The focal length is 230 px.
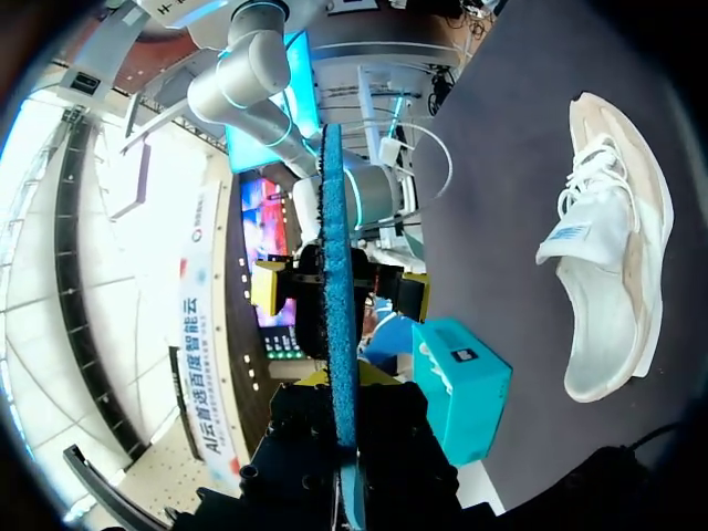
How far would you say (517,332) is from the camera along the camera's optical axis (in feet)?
1.155

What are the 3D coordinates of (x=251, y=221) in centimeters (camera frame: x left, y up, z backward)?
(289.6, 143.5, -626.0)

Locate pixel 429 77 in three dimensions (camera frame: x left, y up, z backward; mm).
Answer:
(-862, 2131, -1813)

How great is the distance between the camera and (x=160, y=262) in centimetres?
439.7

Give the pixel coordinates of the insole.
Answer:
[337,254]

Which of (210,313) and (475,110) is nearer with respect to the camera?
(475,110)

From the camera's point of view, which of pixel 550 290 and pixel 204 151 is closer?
pixel 550 290

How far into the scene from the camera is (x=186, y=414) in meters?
4.443

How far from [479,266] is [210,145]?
620.4cm

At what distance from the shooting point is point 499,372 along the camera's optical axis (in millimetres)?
365

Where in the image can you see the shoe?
(608, 278)

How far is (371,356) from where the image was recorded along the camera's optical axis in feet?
4.752

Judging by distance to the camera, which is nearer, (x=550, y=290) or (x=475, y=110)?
(x=550, y=290)

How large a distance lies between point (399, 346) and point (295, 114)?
1.619 metres

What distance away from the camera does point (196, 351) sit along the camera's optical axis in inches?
195.19

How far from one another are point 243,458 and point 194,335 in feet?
12.282

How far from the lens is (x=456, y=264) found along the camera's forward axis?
647 millimetres

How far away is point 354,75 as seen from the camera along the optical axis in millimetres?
2474

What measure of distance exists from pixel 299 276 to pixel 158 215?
19.376 feet
